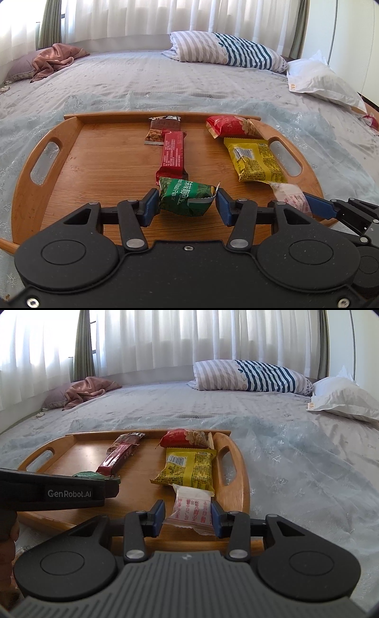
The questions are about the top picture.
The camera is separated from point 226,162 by 24 centimeters.
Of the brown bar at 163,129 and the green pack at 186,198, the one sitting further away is the brown bar.
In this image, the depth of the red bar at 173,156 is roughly 21 centimeters.
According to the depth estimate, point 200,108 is 38 centimeters from the camera.
